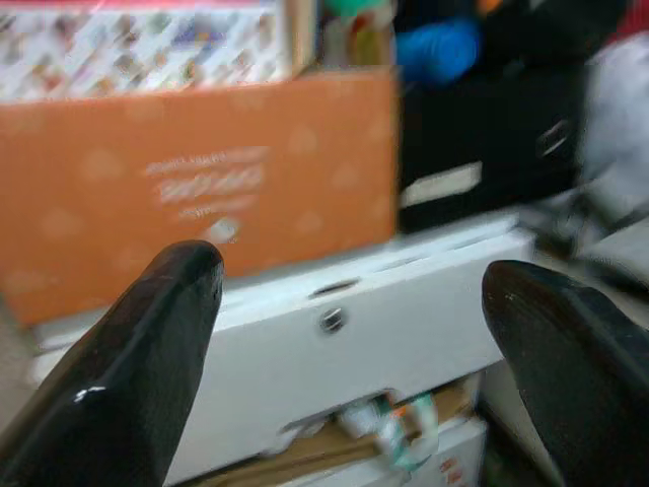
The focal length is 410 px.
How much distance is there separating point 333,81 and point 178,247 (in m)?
0.218

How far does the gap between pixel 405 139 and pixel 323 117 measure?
0.069 metres

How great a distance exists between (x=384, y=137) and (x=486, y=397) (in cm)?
38.3

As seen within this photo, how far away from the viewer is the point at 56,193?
247mm

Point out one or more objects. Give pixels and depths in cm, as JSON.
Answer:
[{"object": "white panel", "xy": [354, 335], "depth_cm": 35.9}]

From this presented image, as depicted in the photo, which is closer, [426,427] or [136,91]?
[136,91]

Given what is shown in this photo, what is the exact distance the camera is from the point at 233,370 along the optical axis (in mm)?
327

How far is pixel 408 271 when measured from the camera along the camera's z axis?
0.362 m

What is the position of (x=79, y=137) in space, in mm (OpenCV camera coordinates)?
(-145, -61, 239)

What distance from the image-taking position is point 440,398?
514 mm

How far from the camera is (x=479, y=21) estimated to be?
1.046 ft

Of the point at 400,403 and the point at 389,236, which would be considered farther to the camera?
the point at 400,403

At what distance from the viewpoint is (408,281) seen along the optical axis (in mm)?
358

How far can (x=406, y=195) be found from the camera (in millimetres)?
339

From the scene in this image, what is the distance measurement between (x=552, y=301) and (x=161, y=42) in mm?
269

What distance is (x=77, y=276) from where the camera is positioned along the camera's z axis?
272 millimetres

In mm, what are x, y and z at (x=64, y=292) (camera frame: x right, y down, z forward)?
(-177, 34, 273)

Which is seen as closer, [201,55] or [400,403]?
[201,55]
